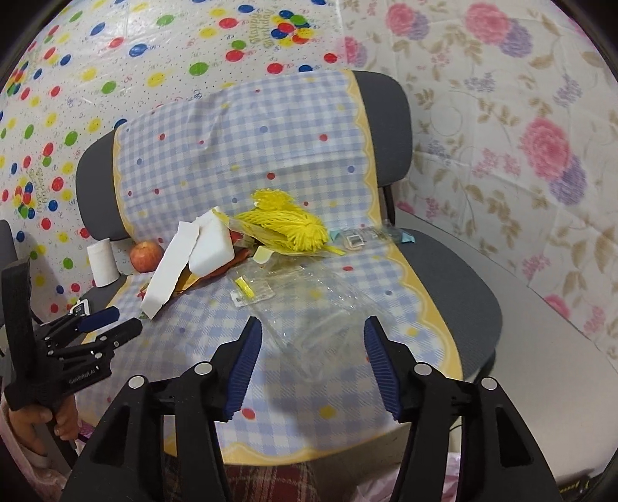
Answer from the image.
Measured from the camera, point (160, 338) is 10.3 inches away.
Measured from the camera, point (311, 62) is 21.3 inches away.
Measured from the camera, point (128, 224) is 17.0 inches away.
